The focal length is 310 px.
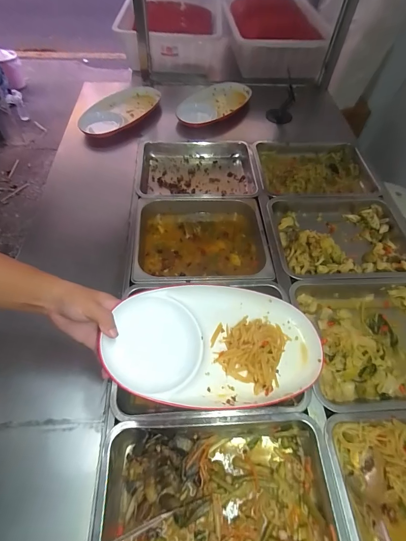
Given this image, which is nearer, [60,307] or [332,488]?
[60,307]

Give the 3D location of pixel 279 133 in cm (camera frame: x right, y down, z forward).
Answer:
(27.8, -50.0, 107.0)

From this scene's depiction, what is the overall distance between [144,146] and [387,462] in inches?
37.83

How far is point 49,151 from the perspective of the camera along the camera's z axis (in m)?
2.079

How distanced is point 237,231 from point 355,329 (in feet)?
1.170

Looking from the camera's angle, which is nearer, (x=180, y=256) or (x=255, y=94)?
(x=180, y=256)

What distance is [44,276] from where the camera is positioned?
0.440 metres

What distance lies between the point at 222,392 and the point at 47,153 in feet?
7.130

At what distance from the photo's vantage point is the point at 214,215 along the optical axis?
0.847 meters

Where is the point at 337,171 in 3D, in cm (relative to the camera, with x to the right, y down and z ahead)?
(42.6, -31.8, 95.2)

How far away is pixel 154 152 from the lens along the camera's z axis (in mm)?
951

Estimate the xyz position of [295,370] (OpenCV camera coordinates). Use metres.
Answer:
(0.149, 0.158, 0.510)

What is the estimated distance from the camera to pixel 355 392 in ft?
1.972

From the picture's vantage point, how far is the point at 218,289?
510 millimetres

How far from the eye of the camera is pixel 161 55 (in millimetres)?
1155

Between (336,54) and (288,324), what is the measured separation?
1.163m

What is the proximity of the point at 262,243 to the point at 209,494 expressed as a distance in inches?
20.09

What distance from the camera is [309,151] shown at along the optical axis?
986mm

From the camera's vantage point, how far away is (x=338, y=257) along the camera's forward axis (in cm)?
75.3

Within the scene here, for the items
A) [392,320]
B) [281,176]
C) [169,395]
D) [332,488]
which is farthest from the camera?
[281,176]

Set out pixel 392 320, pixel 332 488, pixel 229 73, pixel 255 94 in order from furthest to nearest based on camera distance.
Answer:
pixel 229 73 → pixel 255 94 → pixel 392 320 → pixel 332 488

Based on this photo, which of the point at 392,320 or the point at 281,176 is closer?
the point at 392,320

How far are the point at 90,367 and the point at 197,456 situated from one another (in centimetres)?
24.4
